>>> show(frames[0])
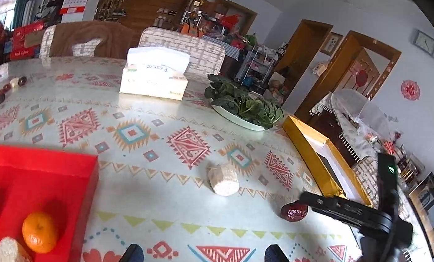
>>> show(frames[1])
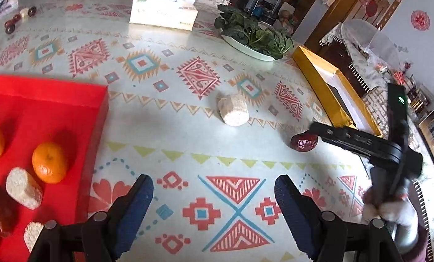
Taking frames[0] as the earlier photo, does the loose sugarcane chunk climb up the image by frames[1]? yes
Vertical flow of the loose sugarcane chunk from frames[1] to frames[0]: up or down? down
